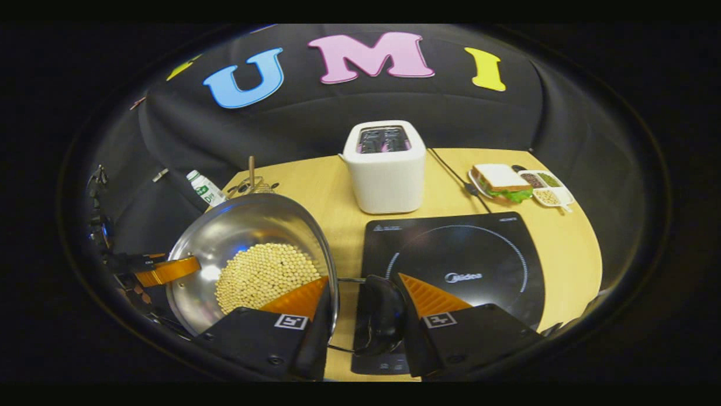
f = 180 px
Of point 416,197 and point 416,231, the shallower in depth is point 416,231.
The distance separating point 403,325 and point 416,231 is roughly 17.6 cm.
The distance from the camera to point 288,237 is 20.2 cm.
